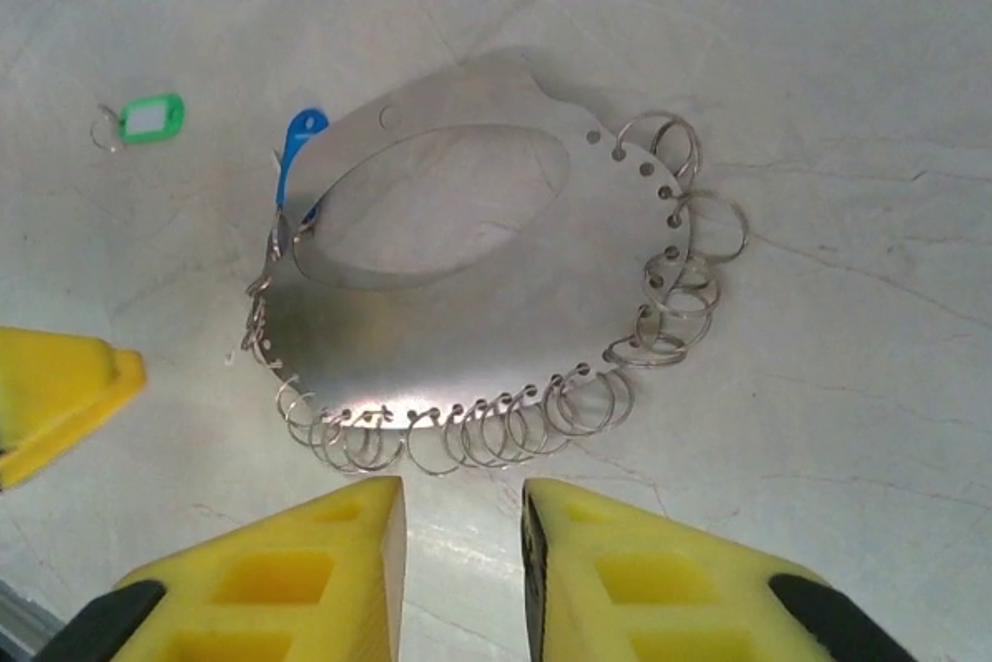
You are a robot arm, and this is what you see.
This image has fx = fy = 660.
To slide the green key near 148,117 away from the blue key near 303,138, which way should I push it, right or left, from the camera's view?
left
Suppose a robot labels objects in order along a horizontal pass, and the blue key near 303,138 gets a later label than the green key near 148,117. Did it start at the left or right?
left
